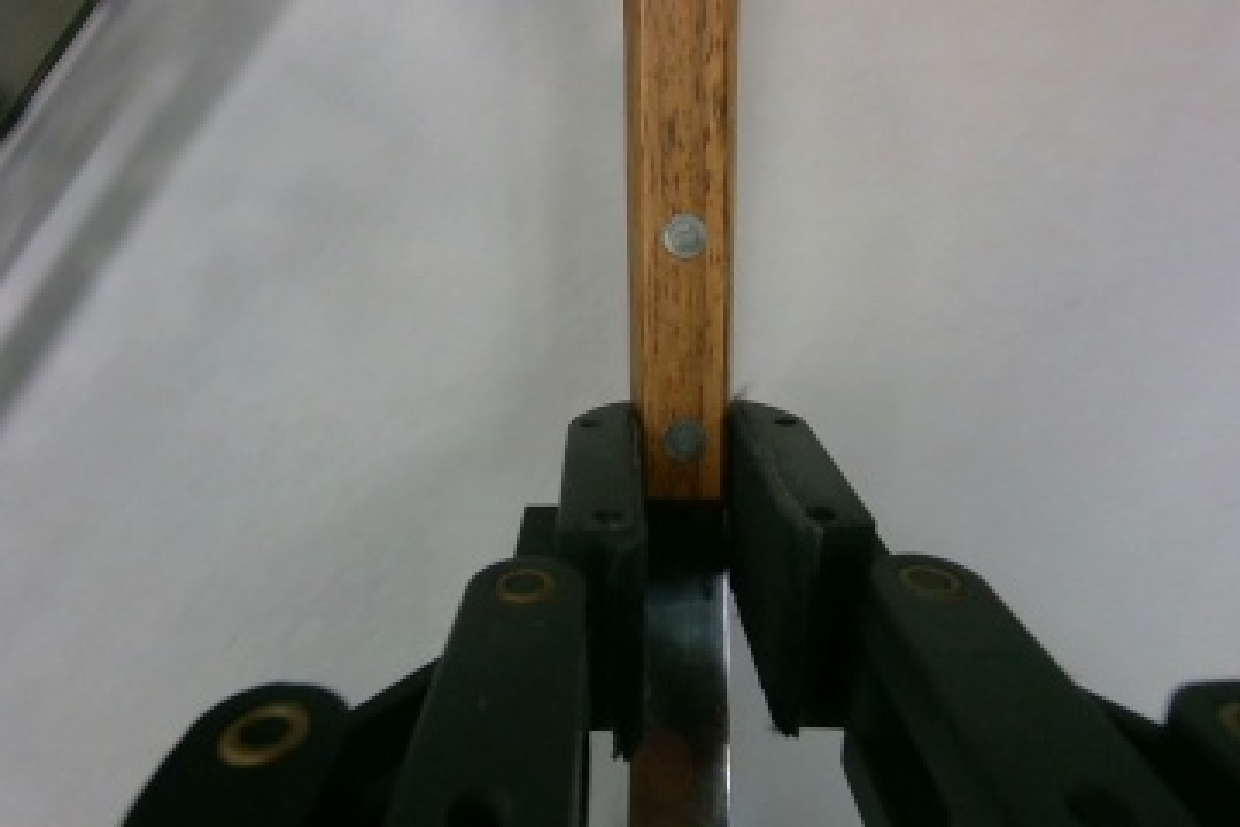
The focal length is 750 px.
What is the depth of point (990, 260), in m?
0.134
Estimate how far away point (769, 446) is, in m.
0.086
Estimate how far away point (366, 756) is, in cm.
5.9
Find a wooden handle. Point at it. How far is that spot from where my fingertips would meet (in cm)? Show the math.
Where the fingertips would meet: at (683, 463), depth ≈ 11.4 cm
Wooden handle: at (683, 132), depth ≈ 8.5 cm
Ahead = object depth − fingertip depth = 8.5 − 11.4 = -2.9 cm
Right of the fingertips ≈ -0.2 cm
Down from the fingertips ≈ -3.9 cm
Distance = √(ahead² + right² + down²) = √((-2.9)² + (-0.2)² + (-3.9)²) = 4.9 cm
